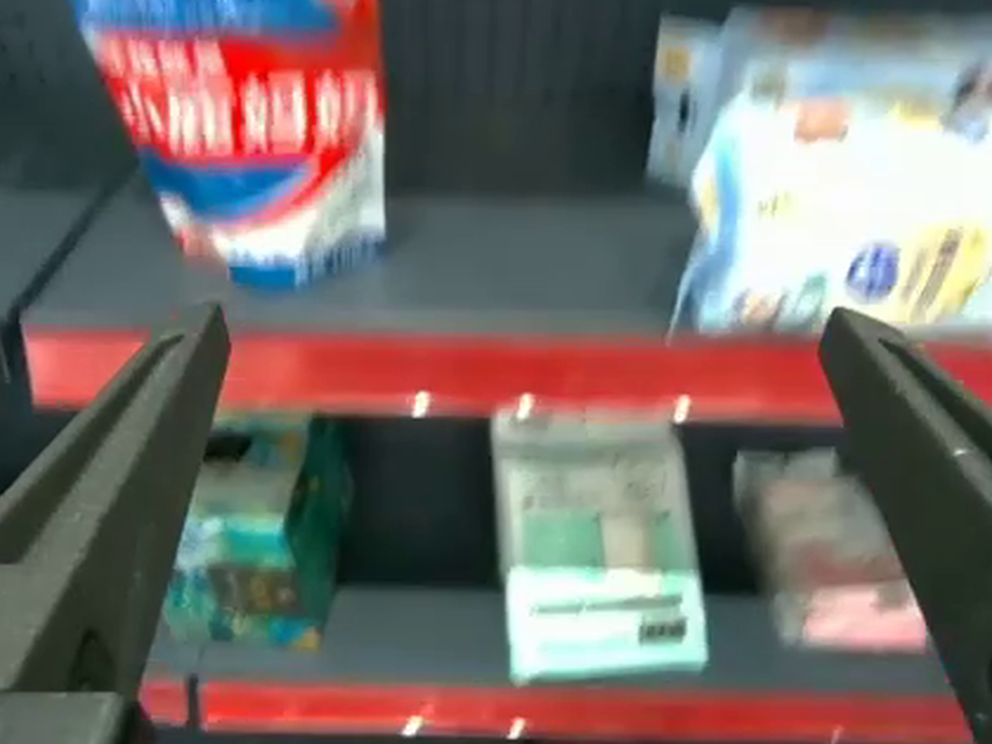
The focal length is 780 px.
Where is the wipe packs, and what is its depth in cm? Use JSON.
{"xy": [922, 175], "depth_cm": 34.8}
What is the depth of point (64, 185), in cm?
49.7
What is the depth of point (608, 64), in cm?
59.2
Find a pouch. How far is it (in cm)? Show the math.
Pixel: (237, 93)
Edges: (116, 107), (383, 107)
Size in pixels = 383 - 116 = 267 px
Physical size ≈ 13.2 cm
Distance from the camera = focal length * physical size / size in pixels = 780 * 13.2 / 267 = 38.6 cm
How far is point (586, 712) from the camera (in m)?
0.66
